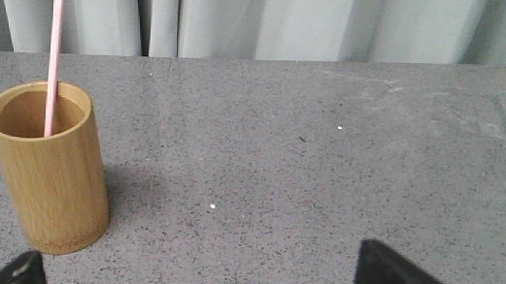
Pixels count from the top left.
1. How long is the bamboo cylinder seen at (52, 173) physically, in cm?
Around 14.7 centimeters long.
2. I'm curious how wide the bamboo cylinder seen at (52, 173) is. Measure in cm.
Best guess: 7.3 centimeters.
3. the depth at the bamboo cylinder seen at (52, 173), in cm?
Approximately 35.5 centimeters.
